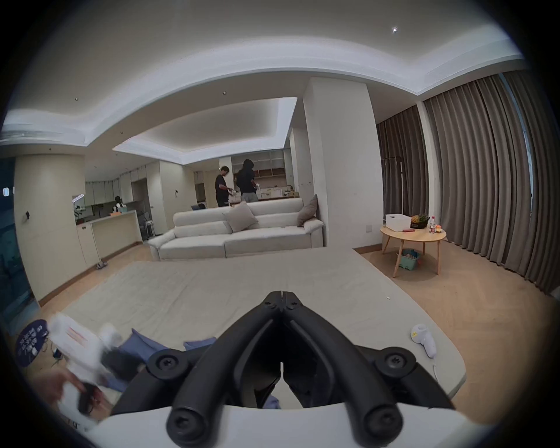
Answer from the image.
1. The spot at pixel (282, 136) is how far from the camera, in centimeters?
461.5 centimeters
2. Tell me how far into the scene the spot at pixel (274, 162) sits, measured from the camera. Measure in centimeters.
562.8 centimeters
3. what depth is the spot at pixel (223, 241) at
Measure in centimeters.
219.5 centimeters
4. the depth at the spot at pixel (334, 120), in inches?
66.4 inches
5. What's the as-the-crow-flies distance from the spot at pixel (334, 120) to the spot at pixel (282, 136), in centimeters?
329.9 centimeters
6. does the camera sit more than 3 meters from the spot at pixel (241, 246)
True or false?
false
